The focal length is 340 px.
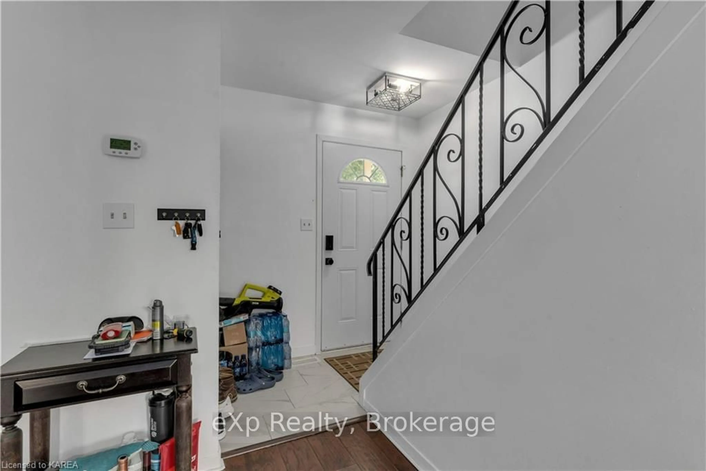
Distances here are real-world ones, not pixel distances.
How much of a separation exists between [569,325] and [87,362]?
167 centimetres

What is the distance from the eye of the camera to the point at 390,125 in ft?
11.7

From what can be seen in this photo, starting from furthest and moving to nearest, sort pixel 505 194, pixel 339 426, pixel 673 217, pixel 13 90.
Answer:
pixel 505 194
pixel 339 426
pixel 13 90
pixel 673 217

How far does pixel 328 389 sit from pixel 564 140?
2239 millimetres

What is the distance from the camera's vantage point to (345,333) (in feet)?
11.1

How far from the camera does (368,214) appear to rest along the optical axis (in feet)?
11.4

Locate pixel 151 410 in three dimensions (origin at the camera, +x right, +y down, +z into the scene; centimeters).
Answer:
(-89, 77, 150)

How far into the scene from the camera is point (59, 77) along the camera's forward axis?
145 cm

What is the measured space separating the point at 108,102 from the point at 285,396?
6.83ft

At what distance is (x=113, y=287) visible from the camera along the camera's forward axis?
1.54 m

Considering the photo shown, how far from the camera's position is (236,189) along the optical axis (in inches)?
115

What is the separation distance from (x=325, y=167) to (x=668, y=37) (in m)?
2.63

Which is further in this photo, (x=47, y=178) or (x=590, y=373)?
(x=47, y=178)

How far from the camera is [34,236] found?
1410mm

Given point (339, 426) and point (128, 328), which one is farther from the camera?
point (339, 426)

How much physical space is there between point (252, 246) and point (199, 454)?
5.36 feet

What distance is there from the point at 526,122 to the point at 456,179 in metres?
0.78

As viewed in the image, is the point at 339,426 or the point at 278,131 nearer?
the point at 339,426

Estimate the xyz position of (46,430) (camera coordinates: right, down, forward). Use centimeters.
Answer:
(-125, 80, 139)

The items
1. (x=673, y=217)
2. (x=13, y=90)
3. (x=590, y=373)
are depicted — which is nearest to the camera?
(x=673, y=217)

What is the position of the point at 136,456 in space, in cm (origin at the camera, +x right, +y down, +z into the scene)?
(-89, 91, 140)

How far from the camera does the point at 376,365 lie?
2125mm

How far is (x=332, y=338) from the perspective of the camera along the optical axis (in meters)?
3.31
